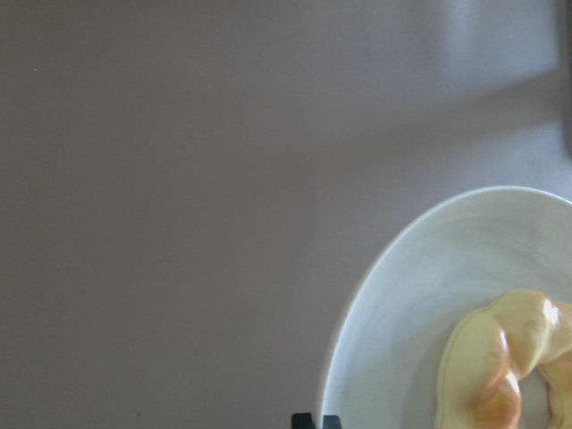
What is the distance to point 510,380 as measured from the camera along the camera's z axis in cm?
18.3

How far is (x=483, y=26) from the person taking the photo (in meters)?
0.39

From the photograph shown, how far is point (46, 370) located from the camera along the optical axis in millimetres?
233

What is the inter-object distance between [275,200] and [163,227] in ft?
0.26

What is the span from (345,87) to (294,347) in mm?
200

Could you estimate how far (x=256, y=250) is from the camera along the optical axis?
0.29m

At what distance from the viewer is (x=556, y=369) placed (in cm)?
20.4

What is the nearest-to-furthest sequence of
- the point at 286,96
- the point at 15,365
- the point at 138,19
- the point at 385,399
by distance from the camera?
the point at 385,399
the point at 15,365
the point at 138,19
the point at 286,96

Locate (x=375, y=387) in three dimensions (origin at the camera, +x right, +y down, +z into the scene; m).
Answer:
(0.040, 0.077, 0.187)

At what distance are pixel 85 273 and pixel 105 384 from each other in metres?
0.07

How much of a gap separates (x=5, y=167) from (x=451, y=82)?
345 millimetres

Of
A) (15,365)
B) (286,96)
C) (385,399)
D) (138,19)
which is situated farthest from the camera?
(286,96)

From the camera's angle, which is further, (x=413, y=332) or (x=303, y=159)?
(x=303, y=159)

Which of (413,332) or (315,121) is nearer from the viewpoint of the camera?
(413,332)

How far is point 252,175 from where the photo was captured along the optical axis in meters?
0.29

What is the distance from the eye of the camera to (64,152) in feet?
0.81

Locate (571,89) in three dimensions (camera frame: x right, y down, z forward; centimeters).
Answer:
(29.6, -13.2, 43.0)

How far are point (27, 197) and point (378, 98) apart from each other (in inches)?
10.14

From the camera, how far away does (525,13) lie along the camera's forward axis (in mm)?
412

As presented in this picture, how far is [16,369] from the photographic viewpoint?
0.23 meters

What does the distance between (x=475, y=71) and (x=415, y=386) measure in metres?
0.30

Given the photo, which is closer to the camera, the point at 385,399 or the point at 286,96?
the point at 385,399

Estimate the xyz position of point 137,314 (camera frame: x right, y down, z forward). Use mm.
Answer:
(-91, 59, 253)
